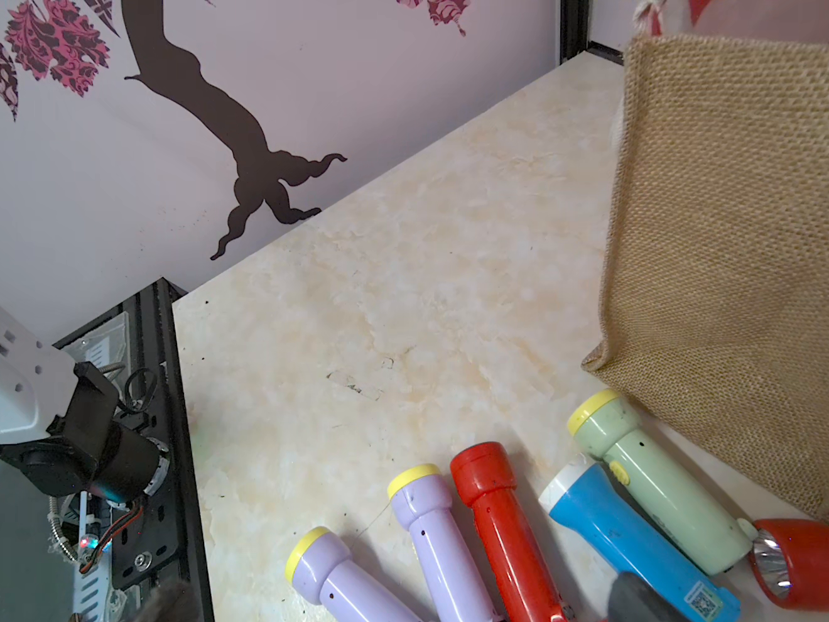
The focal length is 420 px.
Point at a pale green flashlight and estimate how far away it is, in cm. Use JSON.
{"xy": [712, 538], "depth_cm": 25.5}
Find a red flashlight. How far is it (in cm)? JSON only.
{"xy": [540, 616], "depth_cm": 25.9}
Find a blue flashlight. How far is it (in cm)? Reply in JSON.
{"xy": [582, 504], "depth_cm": 27.7}
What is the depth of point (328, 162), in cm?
63.8
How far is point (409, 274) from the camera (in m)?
0.49
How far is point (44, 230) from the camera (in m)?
0.54
